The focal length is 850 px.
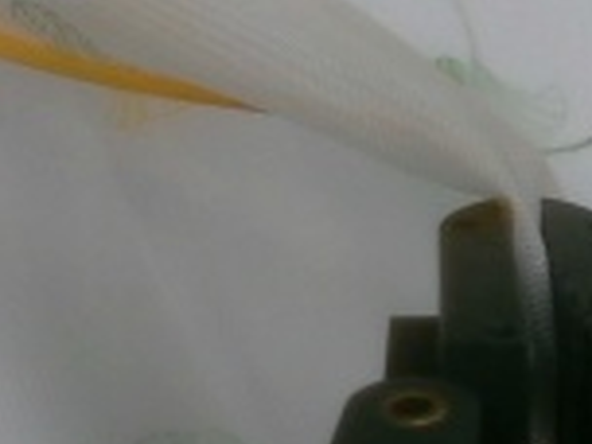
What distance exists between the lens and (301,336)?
19.4 cm

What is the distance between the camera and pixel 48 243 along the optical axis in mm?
191

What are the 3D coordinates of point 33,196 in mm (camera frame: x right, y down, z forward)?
(-55, -6, 195)

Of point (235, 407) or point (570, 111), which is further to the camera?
point (570, 111)

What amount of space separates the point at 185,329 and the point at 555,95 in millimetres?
128

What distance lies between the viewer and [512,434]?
0.257ft

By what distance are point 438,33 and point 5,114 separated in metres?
0.116

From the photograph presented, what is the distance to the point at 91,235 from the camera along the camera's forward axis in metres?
0.194

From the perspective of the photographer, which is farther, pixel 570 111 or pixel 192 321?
pixel 570 111

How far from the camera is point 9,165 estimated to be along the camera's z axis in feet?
0.645

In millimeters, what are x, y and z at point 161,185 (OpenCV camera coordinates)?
(-30, -9, 202)

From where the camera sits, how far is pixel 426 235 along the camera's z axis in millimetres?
206

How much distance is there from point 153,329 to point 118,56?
0.059 m

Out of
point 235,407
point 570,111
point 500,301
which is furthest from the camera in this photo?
point 570,111

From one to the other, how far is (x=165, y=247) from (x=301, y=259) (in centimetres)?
3.1

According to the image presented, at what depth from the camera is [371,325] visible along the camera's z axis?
0.197 meters

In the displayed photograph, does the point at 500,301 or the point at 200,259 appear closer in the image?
the point at 500,301

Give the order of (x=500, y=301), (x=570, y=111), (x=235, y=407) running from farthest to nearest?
(x=570, y=111), (x=235, y=407), (x=500, y=301)

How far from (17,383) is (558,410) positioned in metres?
0.125

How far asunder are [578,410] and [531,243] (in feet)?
0.087

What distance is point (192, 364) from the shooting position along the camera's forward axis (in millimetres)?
187

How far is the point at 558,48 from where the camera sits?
24.9 centimetres

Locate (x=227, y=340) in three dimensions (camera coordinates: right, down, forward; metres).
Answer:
(-0.014, 0.026, 0.191)
